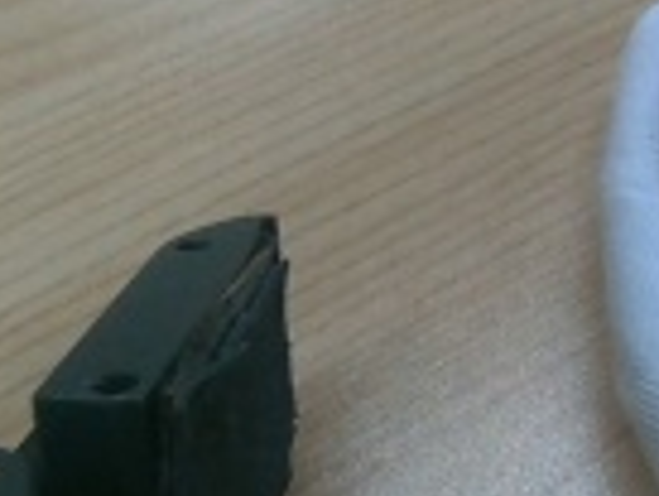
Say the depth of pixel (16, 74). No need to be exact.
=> approx. 0.15m
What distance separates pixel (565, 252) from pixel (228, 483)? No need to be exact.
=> approx. 0.05m
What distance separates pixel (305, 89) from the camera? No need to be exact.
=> approx. 0.14m
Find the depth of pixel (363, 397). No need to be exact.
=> approx. 0.11m
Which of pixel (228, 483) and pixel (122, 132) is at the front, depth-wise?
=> pixel (228, 483)
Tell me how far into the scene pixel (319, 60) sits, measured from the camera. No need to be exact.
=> approx. 0.14m
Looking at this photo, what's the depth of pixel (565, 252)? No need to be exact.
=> approx. 0.12m
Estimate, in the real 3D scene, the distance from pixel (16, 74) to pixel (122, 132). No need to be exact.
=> approx. 0.02m
